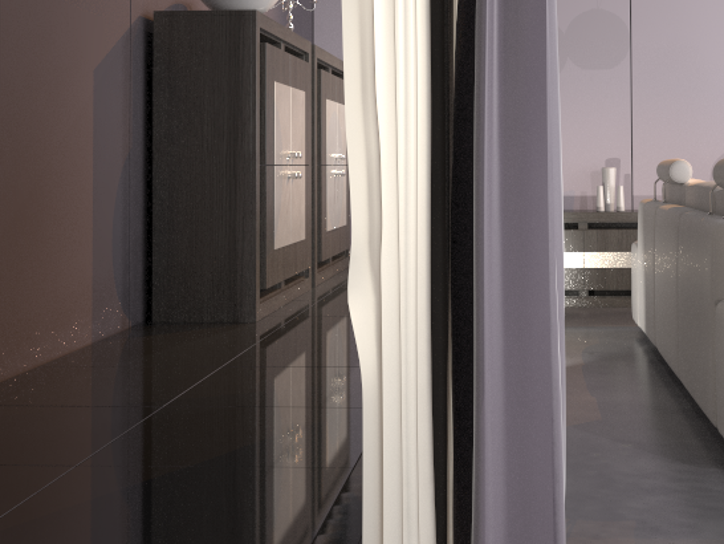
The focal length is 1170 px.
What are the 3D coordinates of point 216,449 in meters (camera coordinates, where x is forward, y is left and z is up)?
(2.31, 0.27, -0.33)

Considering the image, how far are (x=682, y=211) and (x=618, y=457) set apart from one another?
114 centimetres

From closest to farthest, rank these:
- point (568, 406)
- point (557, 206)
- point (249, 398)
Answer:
point (557, 206) → point (249, 398) → point (568, 406)

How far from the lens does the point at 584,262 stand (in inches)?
269

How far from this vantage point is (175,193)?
4.12 m

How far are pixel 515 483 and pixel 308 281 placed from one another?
3496mm

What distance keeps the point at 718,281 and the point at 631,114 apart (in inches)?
158

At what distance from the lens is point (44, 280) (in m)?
3.33

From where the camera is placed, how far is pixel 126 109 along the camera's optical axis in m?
3.95

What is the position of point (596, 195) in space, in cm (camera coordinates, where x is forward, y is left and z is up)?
(722, -145, 47)

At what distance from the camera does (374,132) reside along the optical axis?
1.18m

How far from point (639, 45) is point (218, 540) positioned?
5.94 meters

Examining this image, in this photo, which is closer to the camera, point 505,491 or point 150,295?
point 505,491

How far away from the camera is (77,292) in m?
3.58

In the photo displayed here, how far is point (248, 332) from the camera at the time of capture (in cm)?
388

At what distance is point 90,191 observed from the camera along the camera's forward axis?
365 cm

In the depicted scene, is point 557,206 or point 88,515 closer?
point 557,206

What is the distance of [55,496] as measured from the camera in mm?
2015

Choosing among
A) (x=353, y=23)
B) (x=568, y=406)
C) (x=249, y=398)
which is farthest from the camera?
(x=568, y=406)

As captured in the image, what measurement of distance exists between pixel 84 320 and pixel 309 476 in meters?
1.73

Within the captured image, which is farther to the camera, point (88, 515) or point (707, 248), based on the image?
point (707, 248)

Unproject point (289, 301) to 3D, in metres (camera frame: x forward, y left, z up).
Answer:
(4.71, 0.28, -0.11)

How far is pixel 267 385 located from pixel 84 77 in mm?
1213
